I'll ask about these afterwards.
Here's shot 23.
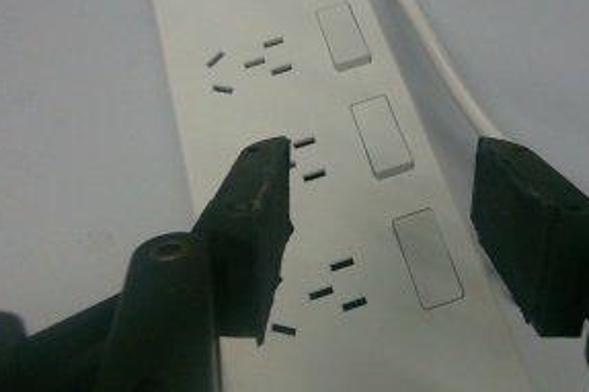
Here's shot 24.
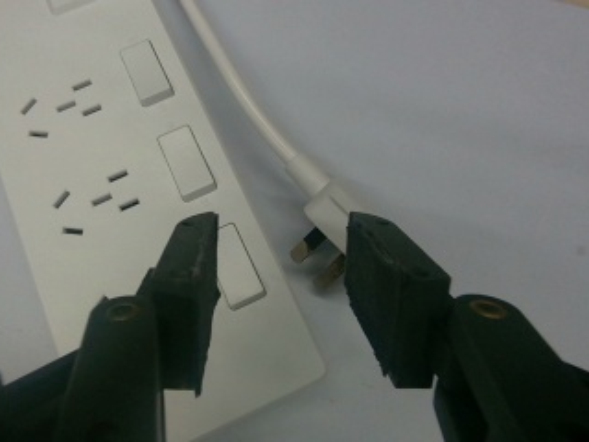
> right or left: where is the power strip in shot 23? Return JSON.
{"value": "right"}
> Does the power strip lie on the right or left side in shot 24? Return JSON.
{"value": "left"}
